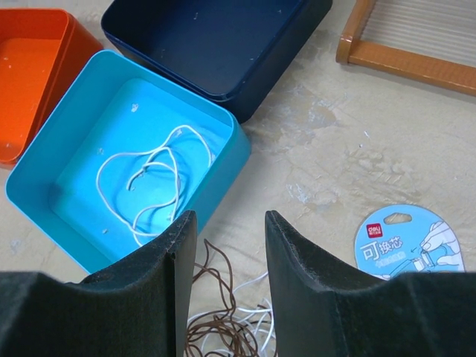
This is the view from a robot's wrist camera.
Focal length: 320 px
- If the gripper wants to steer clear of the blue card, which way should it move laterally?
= left
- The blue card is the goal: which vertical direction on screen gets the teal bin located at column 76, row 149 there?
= down
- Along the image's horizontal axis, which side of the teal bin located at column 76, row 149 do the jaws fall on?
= right
